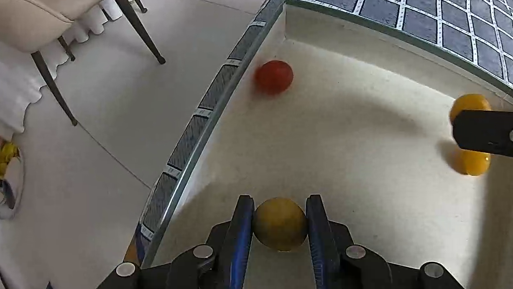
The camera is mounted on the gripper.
true width of the red cherry tomato @ (x=274, y=77) (mm): 23
Distance (the red cherry tomato @ (x=274, y=77), the yellow fruit @ (x=278, y=221)) (mm): 82
camera proximity the yellow fruit @ (x=278, y=221) vs the red cherry tomato @ (x=274, y=77): yellow fruit
